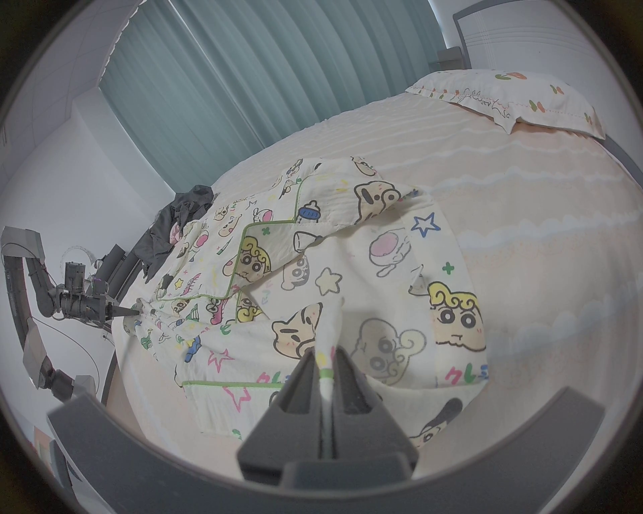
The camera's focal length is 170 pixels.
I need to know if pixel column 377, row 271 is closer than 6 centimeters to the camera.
no
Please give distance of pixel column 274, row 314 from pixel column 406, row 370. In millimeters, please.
roughly 111 millimeters
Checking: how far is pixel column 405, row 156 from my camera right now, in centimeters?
Pixel column 405, row 156 sits about 21.8 centimeters away.
